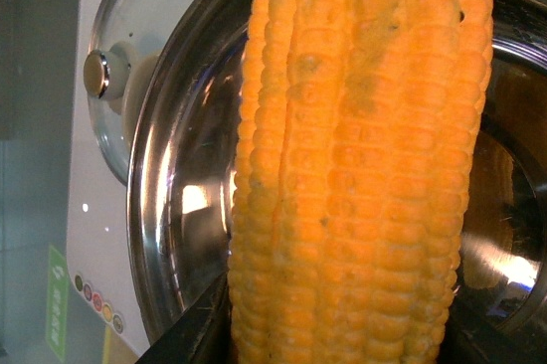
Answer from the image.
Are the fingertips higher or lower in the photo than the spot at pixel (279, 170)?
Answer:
lower
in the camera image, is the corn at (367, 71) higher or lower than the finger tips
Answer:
higher
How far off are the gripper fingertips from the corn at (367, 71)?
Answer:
56 millimeters
